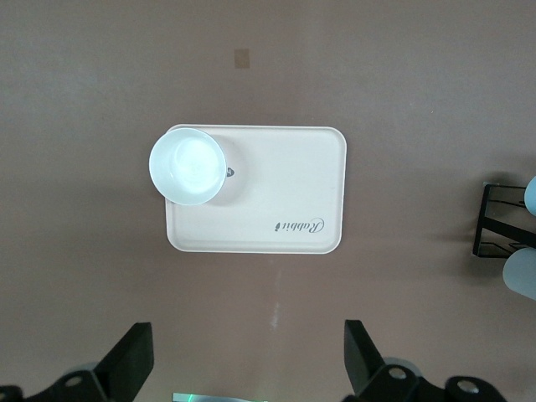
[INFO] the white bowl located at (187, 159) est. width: 11.9 centimetres
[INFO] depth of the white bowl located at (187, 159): 53.7 centimetres
